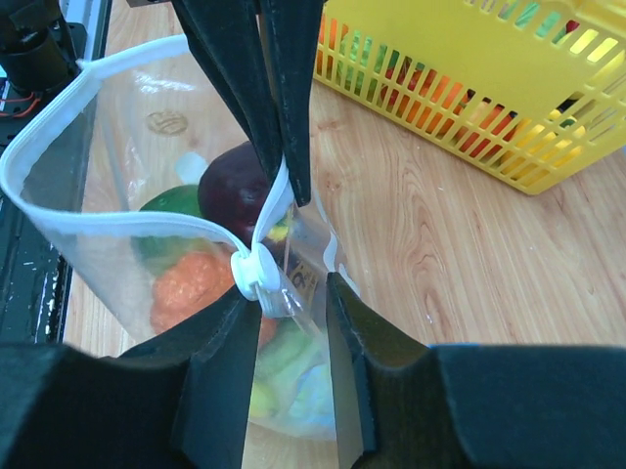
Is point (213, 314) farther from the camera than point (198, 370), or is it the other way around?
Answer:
point (213, 314)
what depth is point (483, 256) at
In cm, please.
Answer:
43.4
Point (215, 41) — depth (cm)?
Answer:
10.3
